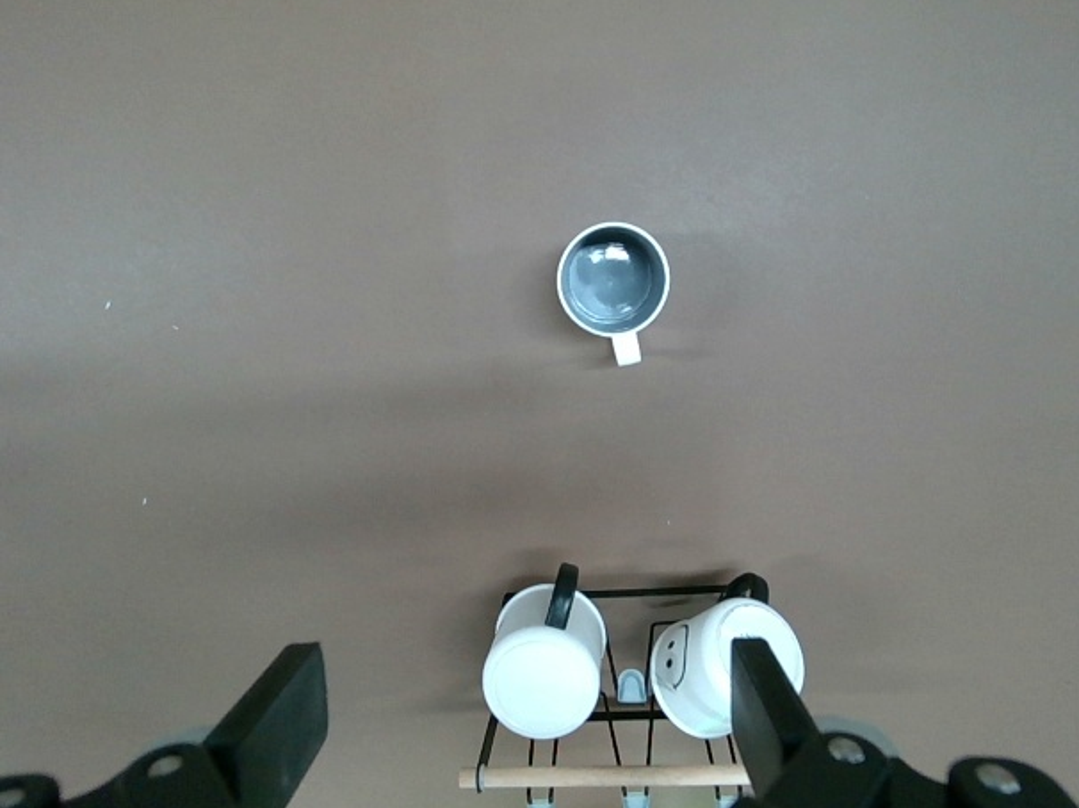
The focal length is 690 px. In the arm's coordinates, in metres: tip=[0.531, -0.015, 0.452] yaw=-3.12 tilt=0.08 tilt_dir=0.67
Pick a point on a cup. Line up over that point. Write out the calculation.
Cup: at (543, 661)
Where the gripper would land: (588, 385)
Error right in the image ≈ -0.029 m
Error up in the image ≈ -0.180 m
Image right, in the arm's axes = (cos(yaw), sin(yaw)) = (cos(-3.12), sin(-3.12)) = (-1.000, -0.022)
Image up, in the arm's axes = (-sin(yaw), cos(yaw)) = (0.022, -1.000)
Move = error right * image right + error up * image up = -0.029 * (-1.000, -0.022) + (-0.180) * (0.022, -1.000) = (0.025, 0.181) m
New position = tip + move = (0.531, -0.015) + (0.025, 0.181) = (0.556, 0.166) m
Length of the move = sqrt(0.025^2 + 0.181^2) = 0.183 m
Lined up before moving (within 0.02 m)? 0.183 >= 0.02, so no
